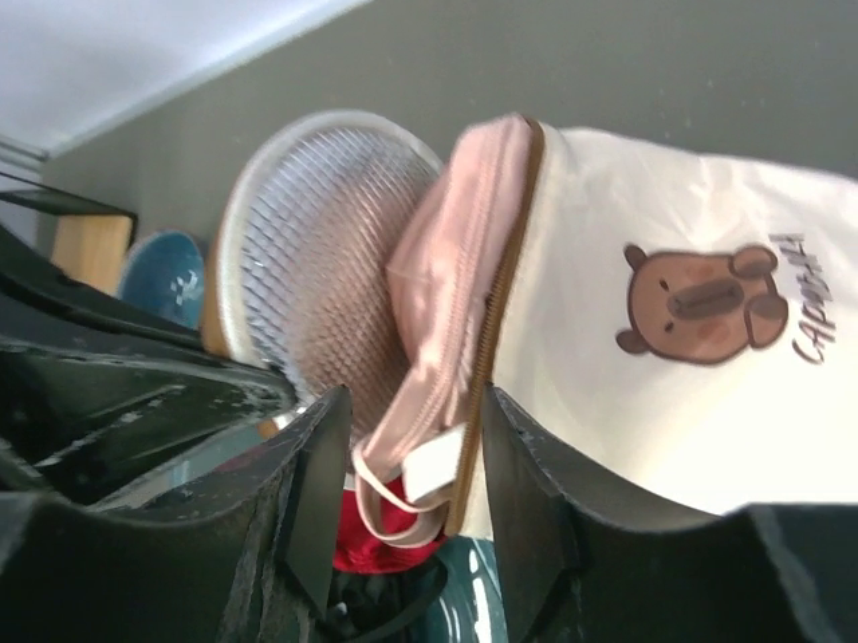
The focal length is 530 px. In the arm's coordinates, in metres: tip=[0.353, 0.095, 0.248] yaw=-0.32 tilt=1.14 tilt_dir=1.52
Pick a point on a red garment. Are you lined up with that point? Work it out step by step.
Red garment: at (362, 555)
Spot straight below the gripper: (593, 416)
Offset right in the picture ≈ -0.119 m
Offset up in the picture ≈ -0.084 m
Picture right, in the arm's axes = (cos(yaw), sin(yaw)) = (cos(-0.32), sin(-0.32)) = (0.949, -0.315)
Picture up, in the arm's axes = (-sin(yaw), cos(yaw)) = (0.315, 0.949)
Move = offset right × picture right + offset up × picture up = -0.119 × (0.949, -0.315) + (-0.084) × (0.315, 0.949) = (-0.139, -0.042) m
New position = tip + move = (0.353, 0.095) + (-0.139, -0.042) = (0.214, 0.053) m
Distance to move = √((-0.139)² + (-0.042)²) = 0.145 m
Lined up (within 0.02 m)? 0.145 ≥ 0.02, so no
